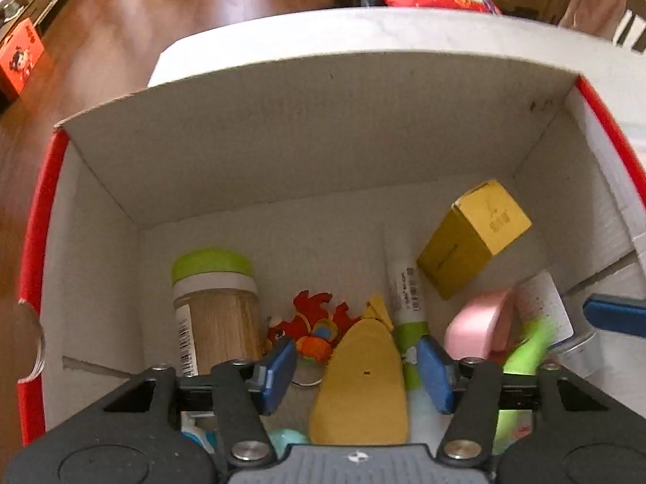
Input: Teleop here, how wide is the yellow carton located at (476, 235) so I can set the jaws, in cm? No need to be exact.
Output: roughly 3 cm
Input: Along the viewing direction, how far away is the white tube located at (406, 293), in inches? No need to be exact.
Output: Maybe 8 in.
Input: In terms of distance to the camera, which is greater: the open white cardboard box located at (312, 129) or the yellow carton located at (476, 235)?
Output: That would be the open white cardboard box.
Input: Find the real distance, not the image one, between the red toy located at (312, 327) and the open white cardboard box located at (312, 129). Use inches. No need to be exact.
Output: Roughly 4 in in a straight line.
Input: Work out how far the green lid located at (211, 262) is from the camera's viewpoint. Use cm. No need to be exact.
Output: Looks like 16 cm.
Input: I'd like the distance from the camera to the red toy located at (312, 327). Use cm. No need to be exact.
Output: Roughly 19 cm.
